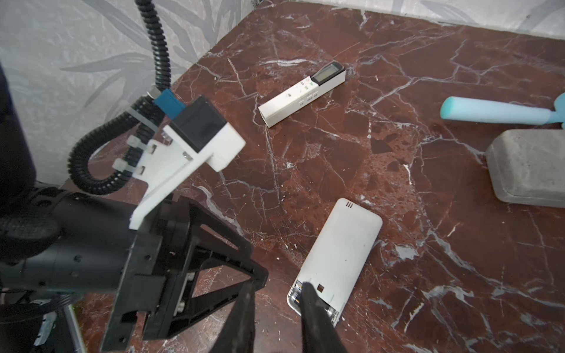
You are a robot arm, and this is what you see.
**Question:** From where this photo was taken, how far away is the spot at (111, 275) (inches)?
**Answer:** 4.8 inches.

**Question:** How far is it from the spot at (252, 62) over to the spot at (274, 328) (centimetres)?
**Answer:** 44.8 centimetres.

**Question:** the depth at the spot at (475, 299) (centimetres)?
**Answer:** 18.5 centimetres.

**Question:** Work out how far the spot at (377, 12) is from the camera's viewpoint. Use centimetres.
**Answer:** 40.4 centimetres.

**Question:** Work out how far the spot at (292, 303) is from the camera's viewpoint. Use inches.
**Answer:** 8.5 inches.

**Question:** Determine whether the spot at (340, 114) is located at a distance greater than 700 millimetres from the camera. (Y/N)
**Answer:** N.

